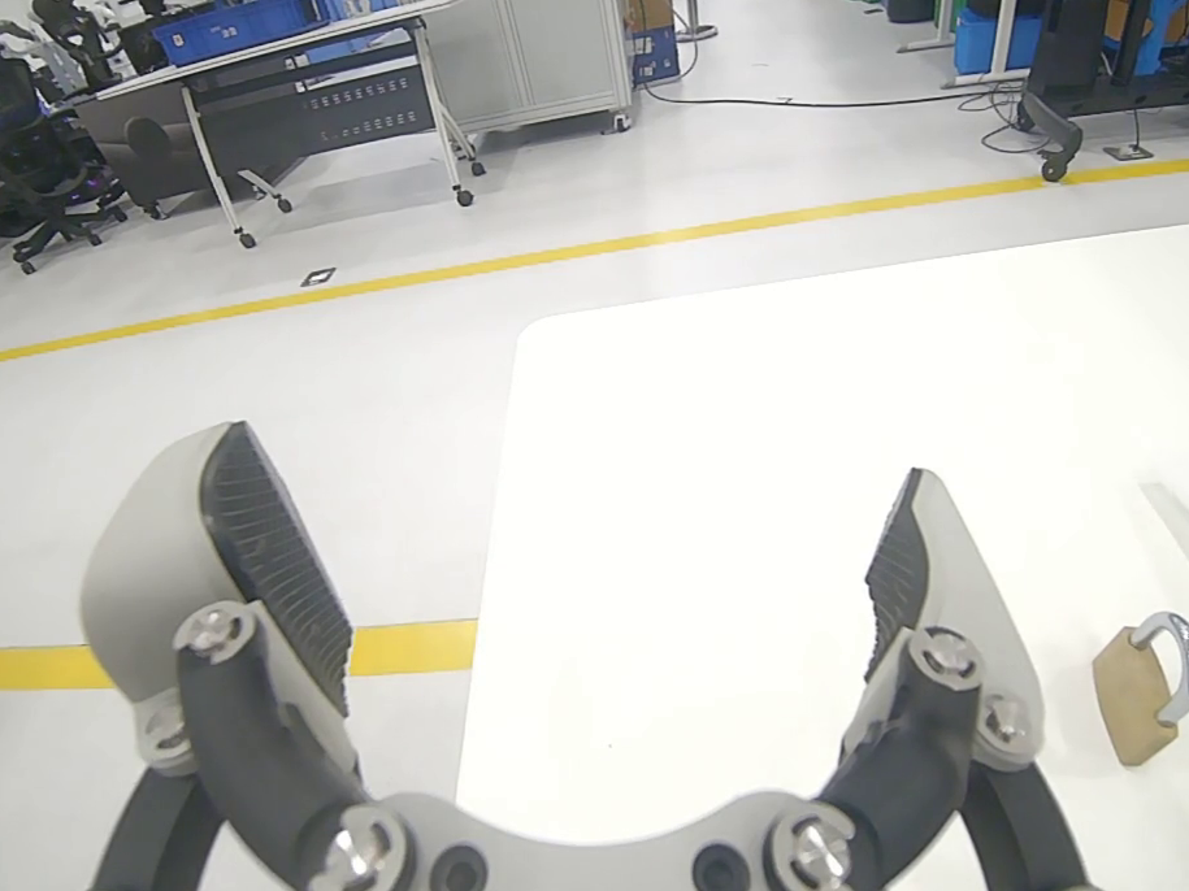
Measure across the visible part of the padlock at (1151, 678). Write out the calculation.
Physical size ~ 4.2 cm
Edge pixels: (1134, 627), (1172, 740)
Size in the image = sqrt((1172 - 1134)**2 + (740 - 627)**2) = 119 px
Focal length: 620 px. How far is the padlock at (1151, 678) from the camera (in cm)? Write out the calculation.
Depth = focal length * physical size / size in the image = 620 * 4.2 / 119 = 21.9 cm
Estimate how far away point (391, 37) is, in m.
2.504
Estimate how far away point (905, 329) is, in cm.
43.7
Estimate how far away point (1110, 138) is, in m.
2.055
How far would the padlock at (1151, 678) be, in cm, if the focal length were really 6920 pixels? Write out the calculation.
Depth = focal length * physical size / size in the image = 6920 * 4.2 / 119 = 244.2 cm
